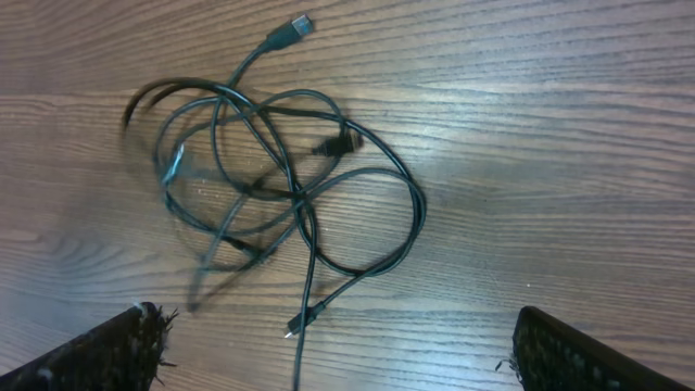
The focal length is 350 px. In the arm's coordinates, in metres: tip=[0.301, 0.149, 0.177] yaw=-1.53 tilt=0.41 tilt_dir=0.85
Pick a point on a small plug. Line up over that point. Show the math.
Small plug: pixel (339, 146)
Where the gripper would land: (417, 205)
Error right in the image ~ -0.064 m
Error up in the image ~ 0.044 m
Image right, in the arm's axes = (cos(yaw), sin(yaw)) = (cos(-1.53), sin(-1.53)) = (0.041, -0.999)
Image up, in the arm's axes = (-sin(yaw), cos(yaw)) = (0.999, 0.041)
Move = error right * image right + error up * image up = -0.064 * (0.041, -0.999) + 0.044 * (0.999, 0.041) = (0.041, 0.066) m
New position = tip + move = (0.301, 0.149) + (0.041, 0.066) = (0.342, 0.215) m
Distance to move = sqrt(0.041**2 + 0.066**2) = 0.078 m
Already lined up (within 0.02 m)? 0.078 >= 0.02, so no
